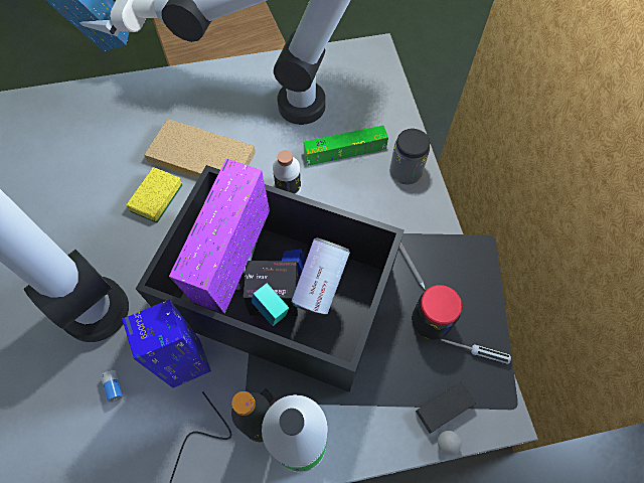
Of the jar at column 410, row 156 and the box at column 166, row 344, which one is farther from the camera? jar
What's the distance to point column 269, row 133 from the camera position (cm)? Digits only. 120.3
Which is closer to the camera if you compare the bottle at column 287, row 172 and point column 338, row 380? point column 338, row 380
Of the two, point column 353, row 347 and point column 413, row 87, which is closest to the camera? point column 353, row 347
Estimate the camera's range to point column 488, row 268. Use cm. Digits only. 105.3
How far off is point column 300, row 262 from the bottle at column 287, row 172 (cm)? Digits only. 18.5
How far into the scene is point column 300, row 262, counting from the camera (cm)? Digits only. 100.2
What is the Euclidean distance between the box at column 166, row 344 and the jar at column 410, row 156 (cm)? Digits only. 59.1
